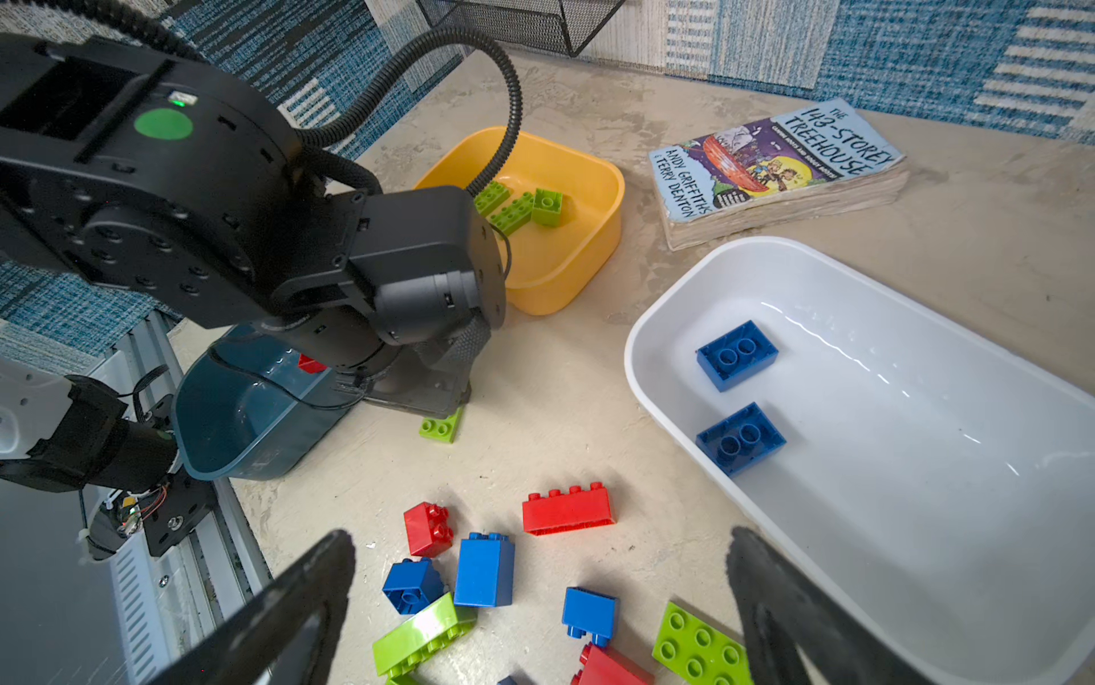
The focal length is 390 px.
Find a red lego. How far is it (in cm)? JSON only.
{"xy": [560, 512], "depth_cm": 28.4}
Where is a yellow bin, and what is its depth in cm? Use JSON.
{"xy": [568, 174], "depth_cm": 44.3}
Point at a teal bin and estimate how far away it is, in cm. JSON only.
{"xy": [260, 448], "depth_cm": 35.0}
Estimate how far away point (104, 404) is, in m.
0.38
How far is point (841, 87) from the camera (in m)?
0.44
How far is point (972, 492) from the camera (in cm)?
23.9
